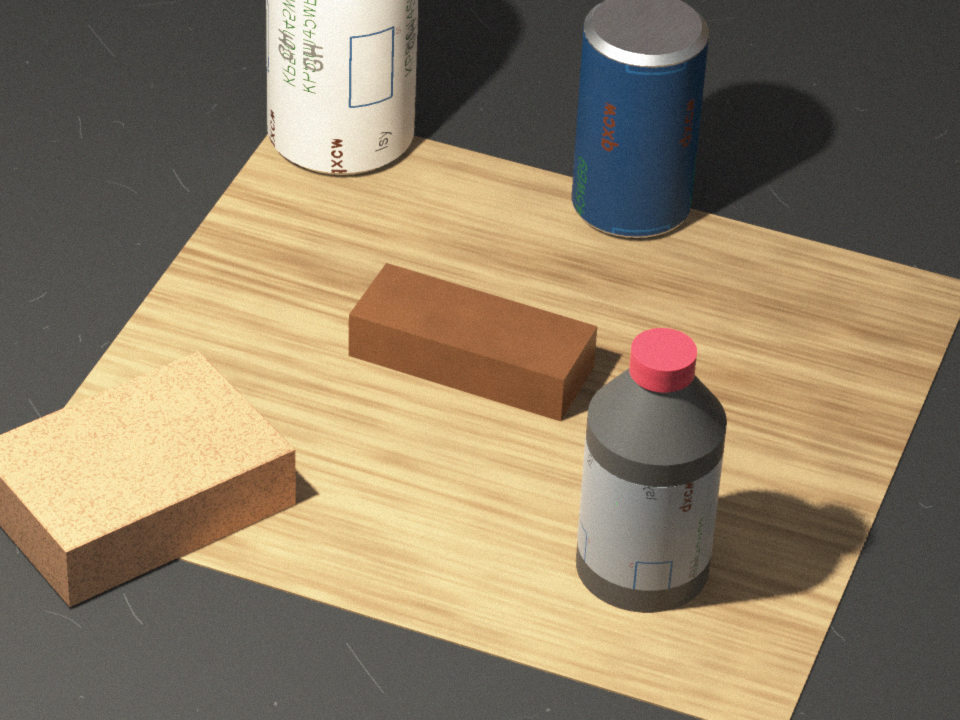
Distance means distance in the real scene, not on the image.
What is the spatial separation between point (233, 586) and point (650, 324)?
28.9cm

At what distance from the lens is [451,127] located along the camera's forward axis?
1766 mm

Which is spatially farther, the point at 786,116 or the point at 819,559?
the point at 786,116

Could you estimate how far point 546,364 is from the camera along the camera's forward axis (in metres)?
1.570

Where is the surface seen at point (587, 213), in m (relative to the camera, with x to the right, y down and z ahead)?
(0.058, -0.080, 1.692)

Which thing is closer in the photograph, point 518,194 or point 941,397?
point 941,397

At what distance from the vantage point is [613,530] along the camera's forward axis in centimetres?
145.1

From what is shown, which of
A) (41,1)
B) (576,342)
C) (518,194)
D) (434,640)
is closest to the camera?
(434,640)

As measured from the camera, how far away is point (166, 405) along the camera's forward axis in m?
1.521

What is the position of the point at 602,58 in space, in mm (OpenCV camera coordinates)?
(64, -157, 1623)

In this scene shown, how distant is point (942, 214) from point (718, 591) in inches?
13.06

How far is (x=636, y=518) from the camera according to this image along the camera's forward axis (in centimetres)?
144.0

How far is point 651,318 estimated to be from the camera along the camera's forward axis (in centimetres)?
164.4

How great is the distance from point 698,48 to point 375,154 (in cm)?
20.1

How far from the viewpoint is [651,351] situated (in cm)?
141.2

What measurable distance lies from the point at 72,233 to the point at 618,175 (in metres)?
0.296

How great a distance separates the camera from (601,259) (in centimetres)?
168.0

